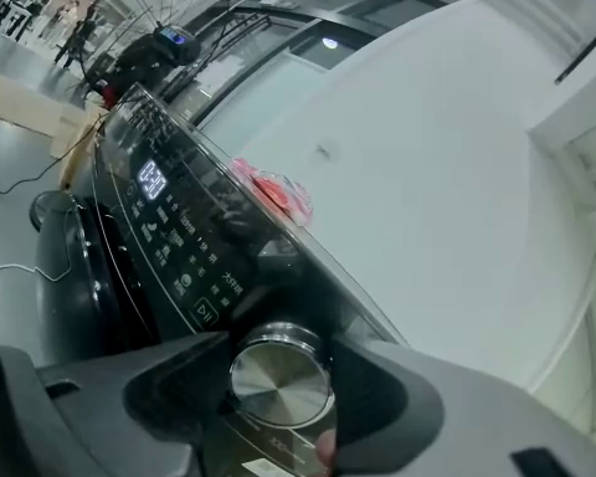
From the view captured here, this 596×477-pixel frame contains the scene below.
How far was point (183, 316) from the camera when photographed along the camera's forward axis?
0.11m

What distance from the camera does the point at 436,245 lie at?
0.76 m

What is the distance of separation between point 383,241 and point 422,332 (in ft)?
1.52

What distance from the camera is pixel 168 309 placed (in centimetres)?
11.3

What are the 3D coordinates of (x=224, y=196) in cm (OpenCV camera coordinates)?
(-4.9, -2.8, 11.7)

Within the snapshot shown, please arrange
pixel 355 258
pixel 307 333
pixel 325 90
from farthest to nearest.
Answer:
pixel 325 90 > pixel 355 258 > pixel 307 333

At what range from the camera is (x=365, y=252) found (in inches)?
32.14

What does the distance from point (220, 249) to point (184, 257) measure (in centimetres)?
3.0

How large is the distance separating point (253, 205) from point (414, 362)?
0.363 ft

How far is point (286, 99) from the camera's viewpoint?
134.8cm

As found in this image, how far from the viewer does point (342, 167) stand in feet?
2.88

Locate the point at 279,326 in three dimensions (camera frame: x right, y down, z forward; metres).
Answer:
(-0.010, 0.050, 0.100)

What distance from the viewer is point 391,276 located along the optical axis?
78.3 cm

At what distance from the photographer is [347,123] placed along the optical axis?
0.89 m

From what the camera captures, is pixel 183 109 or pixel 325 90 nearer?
pixel 325 90

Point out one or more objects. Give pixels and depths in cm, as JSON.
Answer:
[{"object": "round silver dial", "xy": [279, 379], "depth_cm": 8.5}]

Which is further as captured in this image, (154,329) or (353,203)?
(353,203)

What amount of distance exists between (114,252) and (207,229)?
11.3 centimetres
